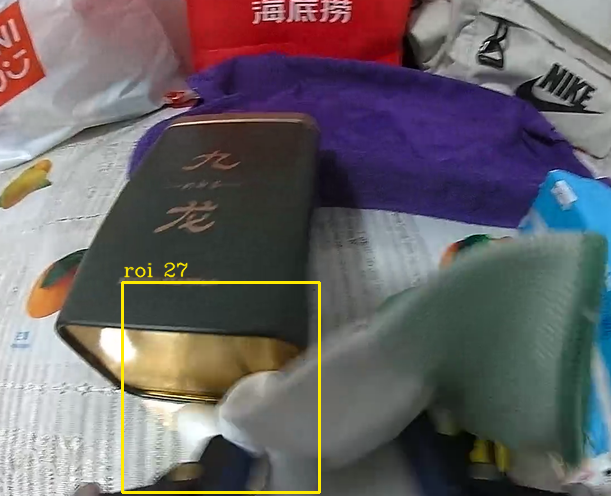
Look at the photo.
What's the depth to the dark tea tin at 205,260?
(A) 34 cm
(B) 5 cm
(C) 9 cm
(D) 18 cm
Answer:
C
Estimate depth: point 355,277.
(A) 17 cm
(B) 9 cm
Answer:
A
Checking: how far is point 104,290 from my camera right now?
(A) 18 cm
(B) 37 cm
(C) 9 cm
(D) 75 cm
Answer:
C
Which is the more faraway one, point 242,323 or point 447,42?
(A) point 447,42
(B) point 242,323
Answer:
A
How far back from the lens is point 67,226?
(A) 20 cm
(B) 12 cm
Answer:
A
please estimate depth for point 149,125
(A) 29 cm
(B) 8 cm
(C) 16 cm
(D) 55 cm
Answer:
A
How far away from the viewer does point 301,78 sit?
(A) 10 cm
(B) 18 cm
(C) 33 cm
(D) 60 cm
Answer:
C
